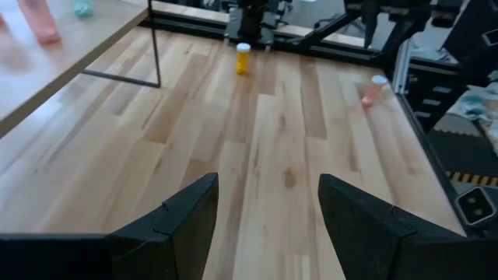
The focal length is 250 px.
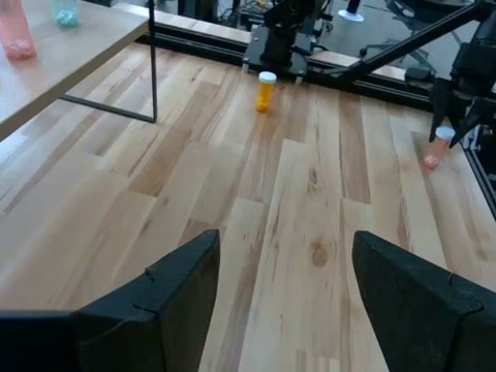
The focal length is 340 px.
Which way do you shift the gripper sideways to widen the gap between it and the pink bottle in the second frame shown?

right

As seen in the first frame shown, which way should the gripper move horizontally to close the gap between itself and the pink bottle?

left

